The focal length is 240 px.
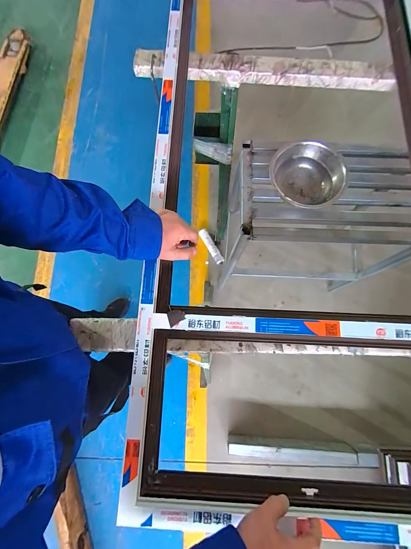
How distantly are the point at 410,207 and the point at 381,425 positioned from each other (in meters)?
1.080

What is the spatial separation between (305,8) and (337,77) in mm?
1627

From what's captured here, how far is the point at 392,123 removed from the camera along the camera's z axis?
1505 millimetres

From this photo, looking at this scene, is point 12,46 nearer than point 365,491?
No

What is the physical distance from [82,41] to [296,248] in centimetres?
217.3

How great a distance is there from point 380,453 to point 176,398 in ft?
3.120

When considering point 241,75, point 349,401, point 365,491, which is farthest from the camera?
point 349,401

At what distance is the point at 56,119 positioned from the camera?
1600mm

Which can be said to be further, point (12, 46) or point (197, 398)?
point (12, 46)

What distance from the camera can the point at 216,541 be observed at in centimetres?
32.4

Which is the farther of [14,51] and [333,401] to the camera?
[14,51]

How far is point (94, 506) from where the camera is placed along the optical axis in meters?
1.110

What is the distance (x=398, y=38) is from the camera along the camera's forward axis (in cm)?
71.6

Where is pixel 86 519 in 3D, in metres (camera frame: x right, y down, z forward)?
(-0.542, 1.120, 1.098)

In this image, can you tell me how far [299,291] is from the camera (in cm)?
133.5

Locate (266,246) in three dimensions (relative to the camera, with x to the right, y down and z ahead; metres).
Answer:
(0.341, -0.158, 1.355)

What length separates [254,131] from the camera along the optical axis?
168.5cm

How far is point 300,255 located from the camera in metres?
1.391

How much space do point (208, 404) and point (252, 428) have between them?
0.244 meters

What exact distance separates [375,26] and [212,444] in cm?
288.8

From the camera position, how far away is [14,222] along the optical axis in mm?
315

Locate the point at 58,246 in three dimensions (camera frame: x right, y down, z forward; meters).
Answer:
(-0.233, -0.044, 0.382)

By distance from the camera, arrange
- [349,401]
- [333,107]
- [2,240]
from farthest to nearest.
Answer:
[333,107], [349,401], [2,240]
